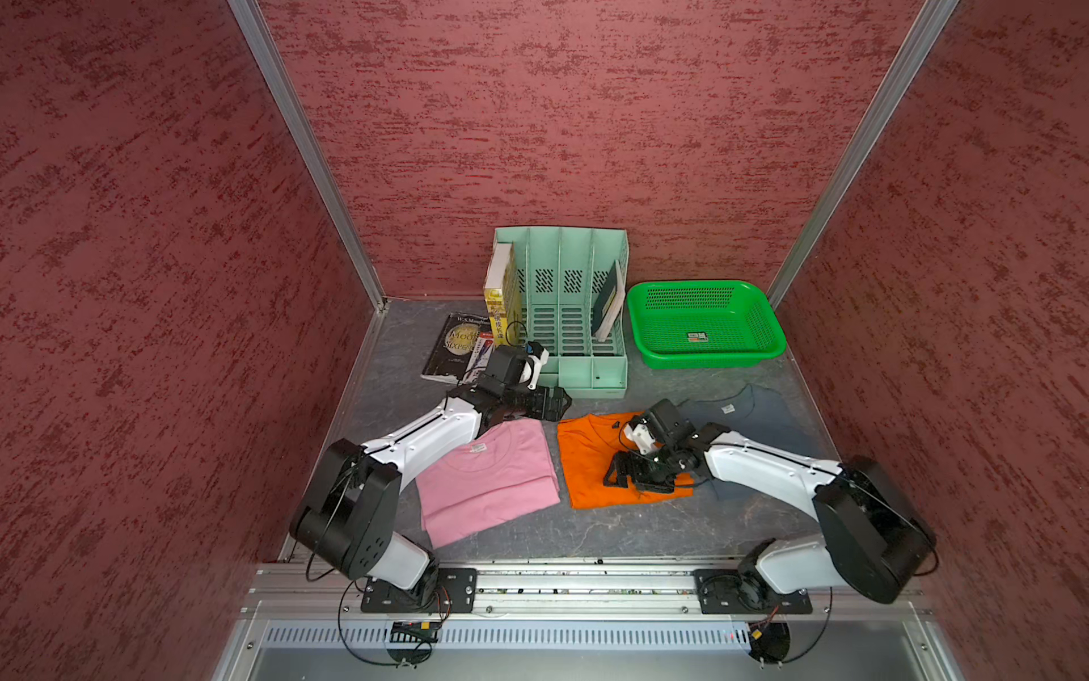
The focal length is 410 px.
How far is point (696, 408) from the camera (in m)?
0.987
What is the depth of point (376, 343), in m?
1.142
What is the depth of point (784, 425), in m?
0.971
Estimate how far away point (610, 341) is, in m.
1.125
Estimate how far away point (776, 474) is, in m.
0.528
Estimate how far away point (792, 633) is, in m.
0.721
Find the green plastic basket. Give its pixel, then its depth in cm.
(674, 325), 117.1 cm
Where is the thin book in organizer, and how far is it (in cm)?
(609, 305), 103.1 cm
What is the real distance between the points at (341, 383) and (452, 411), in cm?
63.4
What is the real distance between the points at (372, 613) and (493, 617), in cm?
21.5
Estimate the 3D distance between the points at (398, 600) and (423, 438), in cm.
36.5
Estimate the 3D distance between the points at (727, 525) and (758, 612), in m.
0.151
